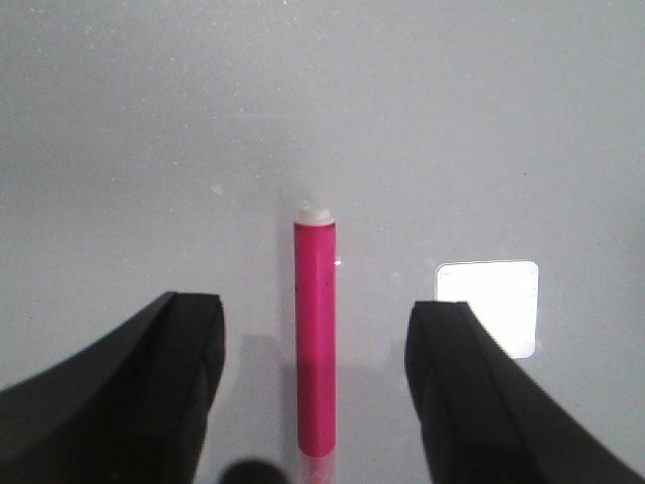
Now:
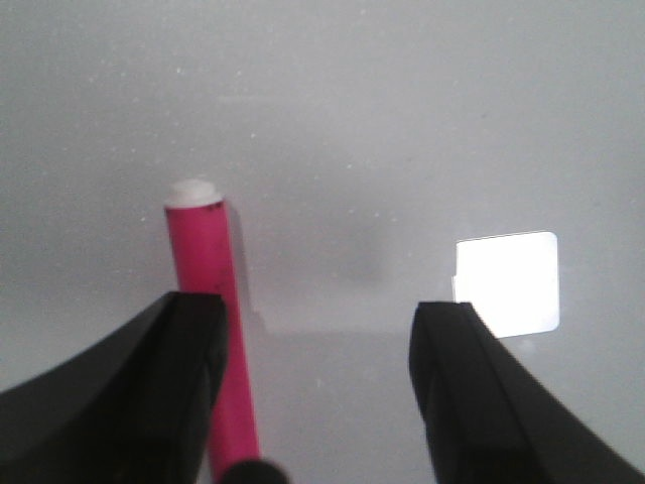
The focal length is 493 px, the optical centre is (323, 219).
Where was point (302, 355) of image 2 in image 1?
[372, 338]
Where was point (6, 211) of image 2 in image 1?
[169, 215]
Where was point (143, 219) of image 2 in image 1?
[267, 228]
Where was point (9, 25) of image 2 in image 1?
[189, 82]
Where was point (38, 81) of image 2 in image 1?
[206, 123]
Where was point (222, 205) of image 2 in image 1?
[334, 226]
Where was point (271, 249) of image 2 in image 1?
[357, 257]
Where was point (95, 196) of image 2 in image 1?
[235, 209]
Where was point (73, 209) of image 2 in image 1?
[218, 217]
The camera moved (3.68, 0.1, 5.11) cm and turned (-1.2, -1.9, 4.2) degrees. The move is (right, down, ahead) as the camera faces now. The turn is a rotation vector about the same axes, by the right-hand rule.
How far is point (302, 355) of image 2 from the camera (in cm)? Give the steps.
Same point in image 1: (372, 338)
Lens distortion: small
With the camera's turn undone = (372, 338) rotated by (1.2, 1.9, -4.2) degrees = (397, 323)
Shift in x = 397 − 302 = 95 px
Pixels from centre = 397 − 323 = 74 px
Depth = (focal length × move right − pixels from centre × move ahead) / shift = (493 × 3.68 − 74 × 5.11) / 95 = (1814.24 − 378.14) / 95 = 1436.1 / 95 = 15.1 cm
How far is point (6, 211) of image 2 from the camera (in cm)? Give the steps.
Same point in image 1: (169, 215)
Lens distortion: small
With the camera's turn undone = (169, 215) rotated by (1.2, 1.9, -4.2) degrees = (186, 215)
Shift in x = 186 − 6 = 180 px
Pixels from centre = 186 − 323 = -137 px
Depth = (focal length × move right − pixels from centre × move ahead) / shift = (493 × 3.68 − (-137) × 5.11) / 180 = (1814.24 − (-700.07)) / 180 = 2514.31 / 180 = 14.0 cm
